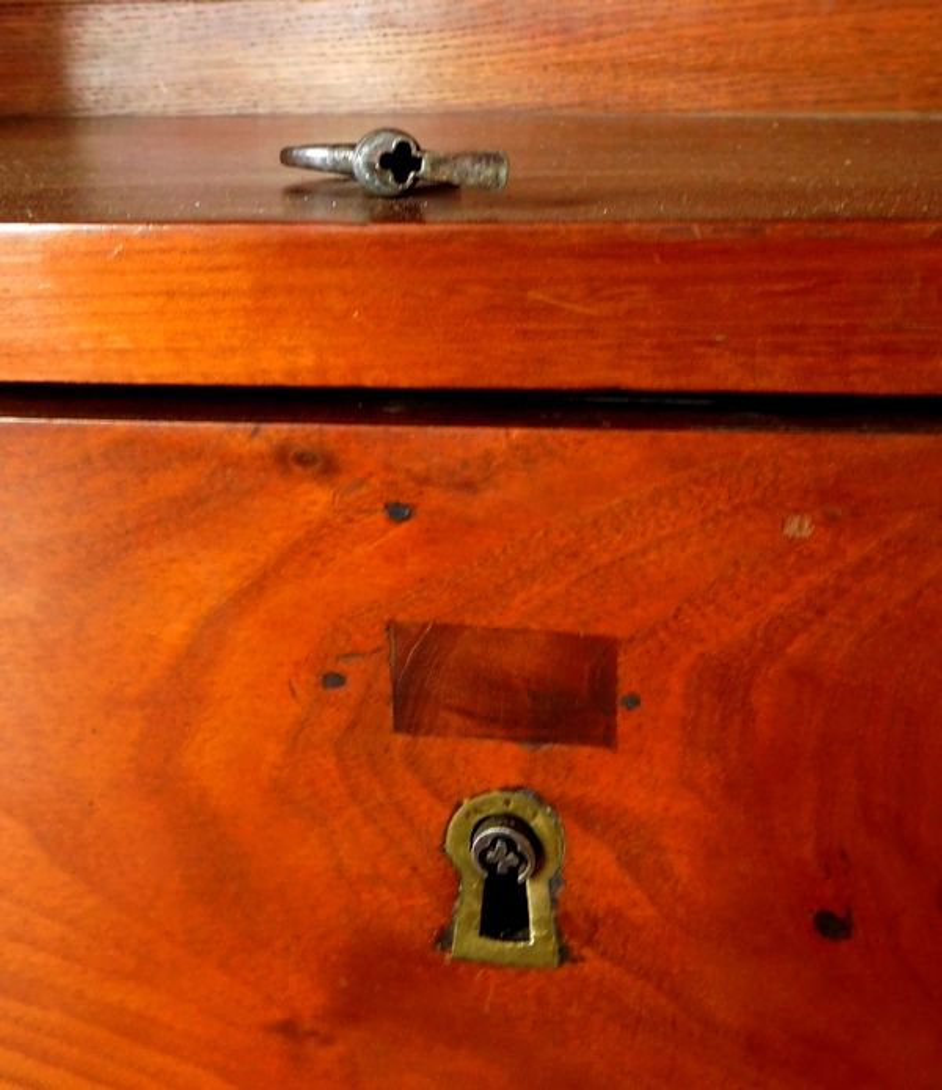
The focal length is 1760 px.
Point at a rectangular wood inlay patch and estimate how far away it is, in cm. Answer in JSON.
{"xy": [504, 683], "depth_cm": 29.7}
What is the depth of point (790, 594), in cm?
28.4
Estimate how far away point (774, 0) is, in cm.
39.8
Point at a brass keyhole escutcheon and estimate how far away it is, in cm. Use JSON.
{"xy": [506, 880], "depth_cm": 31.1}
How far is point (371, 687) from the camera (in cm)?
30.0
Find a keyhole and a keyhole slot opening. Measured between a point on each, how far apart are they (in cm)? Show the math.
Keyhole: pixel (504, 877), depth ≈ 31.1 cm
Keyhole slot opening: pixel (504, 910), depth ≈ 31.6 cm
Difference across the image ≈ 0.7 cm
Depth difference = 31.6 - 31.1 = 0.5 cm
Straight-line distance = sqrt(difference across the image^2 + depth difference^2) = sqrt(0.7^2 + 0.5^2) = 0.9 cm
